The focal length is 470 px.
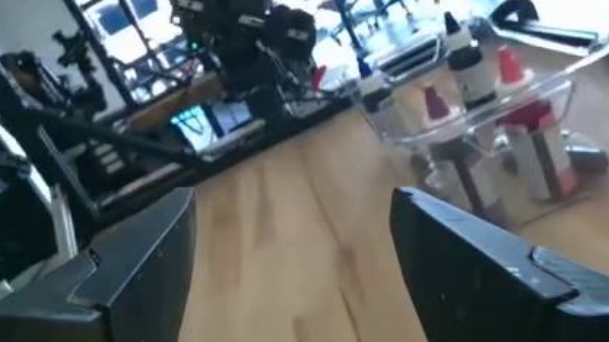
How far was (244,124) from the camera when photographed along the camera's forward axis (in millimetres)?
774

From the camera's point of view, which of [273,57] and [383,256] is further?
[273,57]

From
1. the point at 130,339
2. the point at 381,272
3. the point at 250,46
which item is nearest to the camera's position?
the point at 130,339

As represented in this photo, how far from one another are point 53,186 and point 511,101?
68.6cm

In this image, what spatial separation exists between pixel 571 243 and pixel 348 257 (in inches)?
6.65

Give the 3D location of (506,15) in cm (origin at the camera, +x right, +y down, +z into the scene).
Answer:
(30.8, -24.0, 74.3)

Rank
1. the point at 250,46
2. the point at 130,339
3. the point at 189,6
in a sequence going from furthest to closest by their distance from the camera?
the point at 250,46 > the point at 189,6 > the point at 130,339

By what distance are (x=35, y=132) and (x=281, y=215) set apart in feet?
1.44

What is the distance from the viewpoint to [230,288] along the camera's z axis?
1.524ft

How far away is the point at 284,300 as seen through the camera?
1.364 ft

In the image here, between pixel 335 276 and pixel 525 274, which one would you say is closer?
pixel 525 274

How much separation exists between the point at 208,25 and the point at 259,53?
134mm

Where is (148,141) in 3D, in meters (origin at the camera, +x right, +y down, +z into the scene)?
(-0.259, -0.049, 0.766)

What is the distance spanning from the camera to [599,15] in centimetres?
290.9

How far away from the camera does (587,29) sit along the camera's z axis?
58.1cm

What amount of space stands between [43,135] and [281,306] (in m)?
0.53

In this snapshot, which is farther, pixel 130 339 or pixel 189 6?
pixel 189 6

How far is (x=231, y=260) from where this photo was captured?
1.678 ft

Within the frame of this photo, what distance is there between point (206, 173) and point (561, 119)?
54.6 centimetres

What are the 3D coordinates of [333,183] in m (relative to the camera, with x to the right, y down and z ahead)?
(0.032, 0.013, 0.560)

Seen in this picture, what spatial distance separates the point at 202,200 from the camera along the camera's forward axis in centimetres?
69.4

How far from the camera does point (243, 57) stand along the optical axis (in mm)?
701

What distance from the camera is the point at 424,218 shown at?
9.5cm
